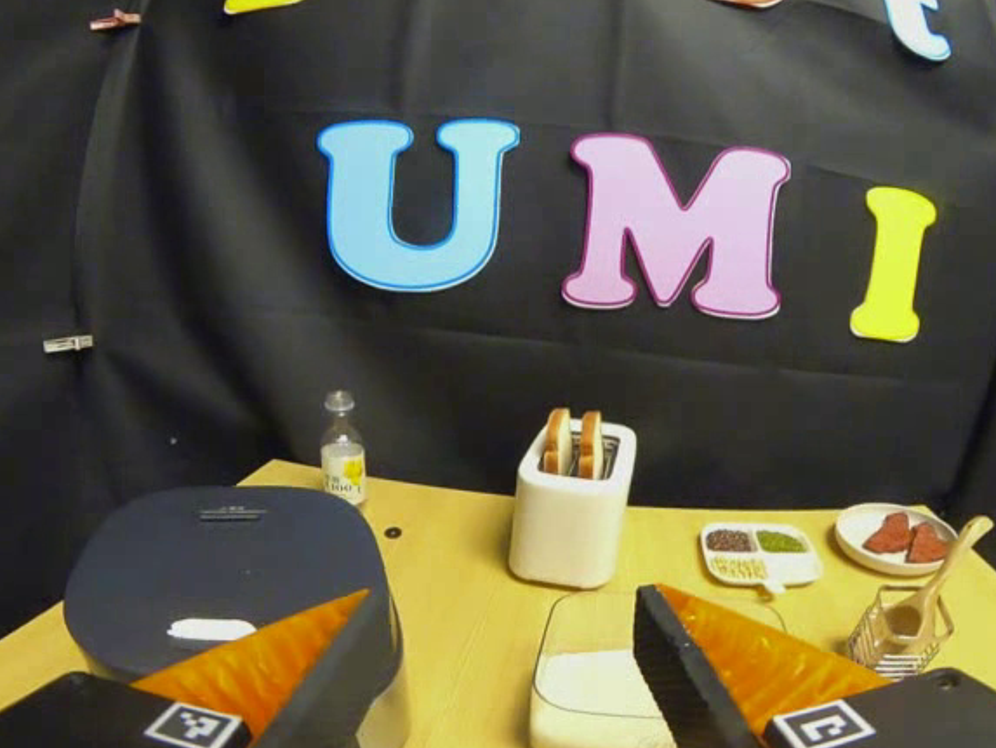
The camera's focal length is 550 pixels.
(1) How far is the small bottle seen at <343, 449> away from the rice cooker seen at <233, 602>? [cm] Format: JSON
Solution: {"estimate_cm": 45.4}
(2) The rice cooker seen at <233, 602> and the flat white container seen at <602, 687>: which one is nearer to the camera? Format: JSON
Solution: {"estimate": "rice cooker"}
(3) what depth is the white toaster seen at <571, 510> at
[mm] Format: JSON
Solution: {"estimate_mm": 564}
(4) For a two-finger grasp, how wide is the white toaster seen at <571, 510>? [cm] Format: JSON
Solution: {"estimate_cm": 12.1}
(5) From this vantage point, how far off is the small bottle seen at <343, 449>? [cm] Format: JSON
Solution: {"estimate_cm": 72.6}
